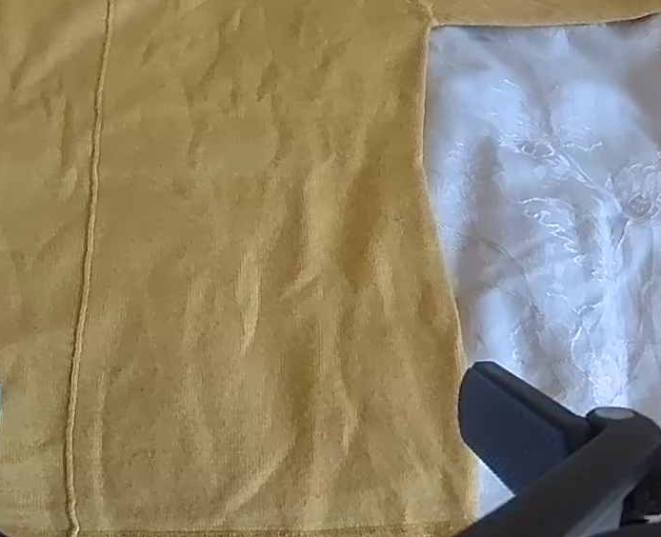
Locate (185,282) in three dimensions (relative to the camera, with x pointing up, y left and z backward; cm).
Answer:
(-0.7, 7.3, -35.2)

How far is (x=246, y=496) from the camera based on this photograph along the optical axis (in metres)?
0.31

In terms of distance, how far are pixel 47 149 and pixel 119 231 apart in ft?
0.24

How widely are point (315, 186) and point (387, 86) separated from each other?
84 millimetres

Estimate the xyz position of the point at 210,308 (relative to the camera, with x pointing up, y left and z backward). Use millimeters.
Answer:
(-20, 59, -348)

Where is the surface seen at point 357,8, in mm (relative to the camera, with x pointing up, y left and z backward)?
(167, -20, -435)

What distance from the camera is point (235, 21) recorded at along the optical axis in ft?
1.40

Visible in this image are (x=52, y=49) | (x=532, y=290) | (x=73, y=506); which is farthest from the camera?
(x=52, y=49)

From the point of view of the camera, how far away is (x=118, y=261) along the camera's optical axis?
1.165 ft

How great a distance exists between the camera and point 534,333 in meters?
0.35

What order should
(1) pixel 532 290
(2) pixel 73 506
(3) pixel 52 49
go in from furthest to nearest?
(3) pixel 52 49 → (1) pixel 532 290 → (2) pixel 73 506

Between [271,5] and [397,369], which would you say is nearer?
[397,369]

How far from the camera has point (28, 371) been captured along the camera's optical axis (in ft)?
1.07

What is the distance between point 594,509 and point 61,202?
35.0 centimetres

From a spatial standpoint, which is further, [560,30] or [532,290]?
[560,30]

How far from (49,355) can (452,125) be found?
0.838 ft

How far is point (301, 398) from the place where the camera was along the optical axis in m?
0.33

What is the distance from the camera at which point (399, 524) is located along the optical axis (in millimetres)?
314

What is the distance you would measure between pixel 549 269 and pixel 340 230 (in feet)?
0.37

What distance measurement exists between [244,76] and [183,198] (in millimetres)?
91

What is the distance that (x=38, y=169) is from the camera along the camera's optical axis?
0.38 m

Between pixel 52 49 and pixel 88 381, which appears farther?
pixel 52 49

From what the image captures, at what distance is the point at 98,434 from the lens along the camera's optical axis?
0.32 metres
